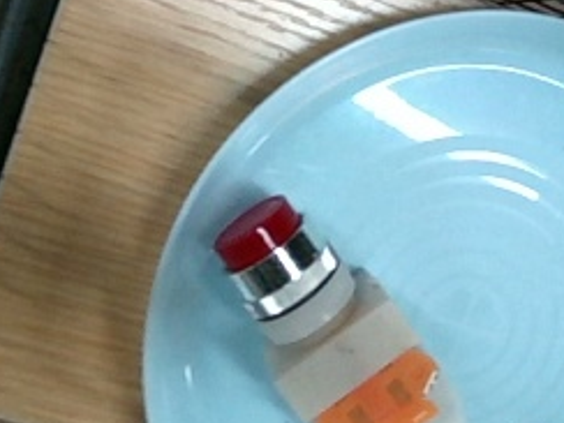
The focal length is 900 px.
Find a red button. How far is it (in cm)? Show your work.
Pixel: (262, 229)
Edges: (223, 257), (292, 207)
Apparent size = √((292 − 223)² + (257 − 207)²) = 85 px
True size ≈ 2.1 cm
Distance = focal length × true size ÷ apparent size = 900 × 2.1 ÷ 85 = 22.2 cm
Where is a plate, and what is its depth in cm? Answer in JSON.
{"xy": [548, 202], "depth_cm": 26.4}
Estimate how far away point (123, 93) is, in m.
0.241
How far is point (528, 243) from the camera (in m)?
0.265
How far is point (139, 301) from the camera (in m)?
0.249
